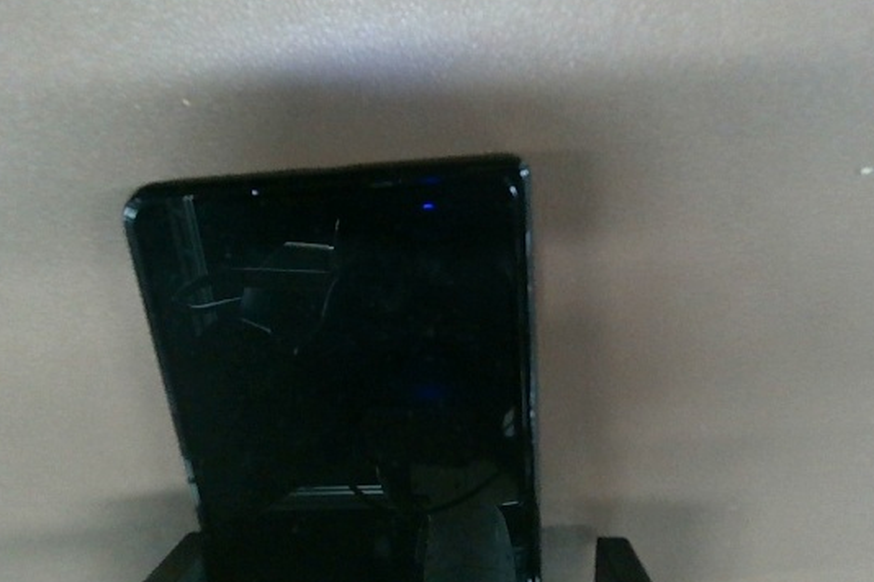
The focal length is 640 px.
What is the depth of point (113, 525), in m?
0.14
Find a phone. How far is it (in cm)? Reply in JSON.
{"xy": [342, 311], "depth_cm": 11.0}
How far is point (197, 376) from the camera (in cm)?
11.5
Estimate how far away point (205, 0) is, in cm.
10.6
